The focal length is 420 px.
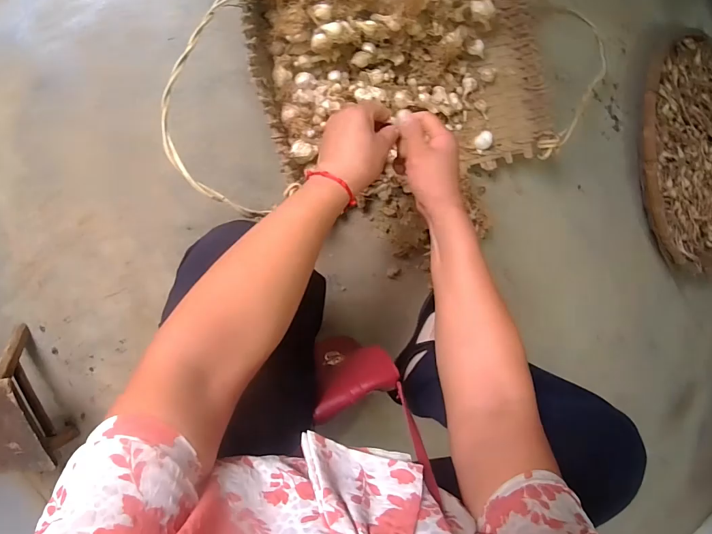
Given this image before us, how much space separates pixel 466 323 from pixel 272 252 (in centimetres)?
19.5

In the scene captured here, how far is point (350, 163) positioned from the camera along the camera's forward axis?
372 mm

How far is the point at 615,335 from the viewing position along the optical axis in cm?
83.1

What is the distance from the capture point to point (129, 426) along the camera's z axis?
208 millimetres

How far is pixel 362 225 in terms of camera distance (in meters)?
0.638

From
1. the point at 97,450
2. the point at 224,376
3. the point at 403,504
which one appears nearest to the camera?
the point at 97,450

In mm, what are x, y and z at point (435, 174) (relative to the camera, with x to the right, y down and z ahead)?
(82, -94, 419)

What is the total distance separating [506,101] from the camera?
1.938 feet

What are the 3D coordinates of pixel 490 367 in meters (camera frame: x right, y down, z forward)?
(0.124, 0.092, 0.363)

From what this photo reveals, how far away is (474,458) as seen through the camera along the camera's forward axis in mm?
320

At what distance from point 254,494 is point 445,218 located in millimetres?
305

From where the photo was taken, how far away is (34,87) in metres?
0.466

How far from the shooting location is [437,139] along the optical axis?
0.423 metres

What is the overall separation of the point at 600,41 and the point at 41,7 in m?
1.000

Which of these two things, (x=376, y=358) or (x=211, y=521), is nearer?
(x=211, y=521)

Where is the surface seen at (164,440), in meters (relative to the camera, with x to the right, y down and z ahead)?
(-0.109, 0.102, 0.211)

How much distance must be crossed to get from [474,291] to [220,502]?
0.289m

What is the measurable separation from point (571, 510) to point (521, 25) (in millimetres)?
589

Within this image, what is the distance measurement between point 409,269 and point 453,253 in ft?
0.845

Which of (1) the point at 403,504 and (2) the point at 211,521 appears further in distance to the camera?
(1) the point at 403,504

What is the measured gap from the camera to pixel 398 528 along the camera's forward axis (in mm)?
225

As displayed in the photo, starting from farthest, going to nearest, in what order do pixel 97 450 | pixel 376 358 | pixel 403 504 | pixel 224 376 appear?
pixel 376 358
pixel 224 376
pixel 403 504
pixel 97 450
